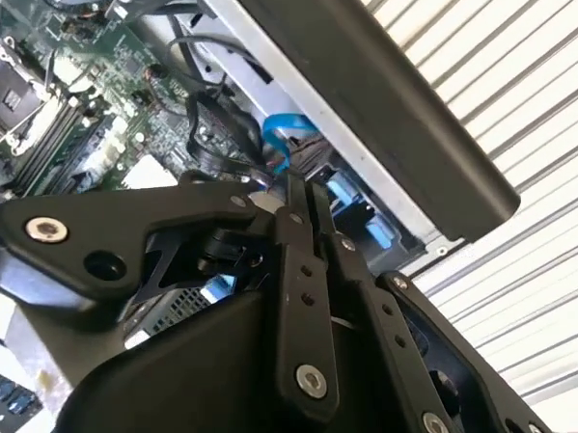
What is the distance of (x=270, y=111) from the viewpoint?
0.248 meters

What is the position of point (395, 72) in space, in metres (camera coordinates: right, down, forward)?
(0.046, -0.062, 0.164)

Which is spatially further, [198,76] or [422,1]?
[198,76]

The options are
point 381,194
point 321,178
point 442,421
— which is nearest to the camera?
point 442,421

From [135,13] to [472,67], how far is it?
9.81 inches

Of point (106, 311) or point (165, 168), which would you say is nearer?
point (106, 311)

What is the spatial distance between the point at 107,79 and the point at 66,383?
1.142 ft

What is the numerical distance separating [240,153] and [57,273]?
0.289 m

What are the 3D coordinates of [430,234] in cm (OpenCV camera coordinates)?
(6.9, 0.9, 18.6)

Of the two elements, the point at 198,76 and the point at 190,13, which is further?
the point at 198,76

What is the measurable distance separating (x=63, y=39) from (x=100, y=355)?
0.373 m

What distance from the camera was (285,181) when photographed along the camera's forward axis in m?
0.153

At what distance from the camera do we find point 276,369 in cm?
6.6

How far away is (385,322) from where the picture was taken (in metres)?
0.090

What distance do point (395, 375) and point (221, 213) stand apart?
6.0 centimetres

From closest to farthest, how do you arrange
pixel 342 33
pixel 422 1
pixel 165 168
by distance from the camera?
pixel 342 33 → pixel 422 1 → pixel 165 168

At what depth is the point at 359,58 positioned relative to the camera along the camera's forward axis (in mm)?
162

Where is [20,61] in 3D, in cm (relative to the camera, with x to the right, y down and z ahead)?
(-25.0, -14.5, 34.9)

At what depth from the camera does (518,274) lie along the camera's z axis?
1.181ft

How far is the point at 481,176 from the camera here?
0.173 meters

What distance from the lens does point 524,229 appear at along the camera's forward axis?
34.2 cm

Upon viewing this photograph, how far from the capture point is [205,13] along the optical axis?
0.226 metres

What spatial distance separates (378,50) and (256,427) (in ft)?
0.497
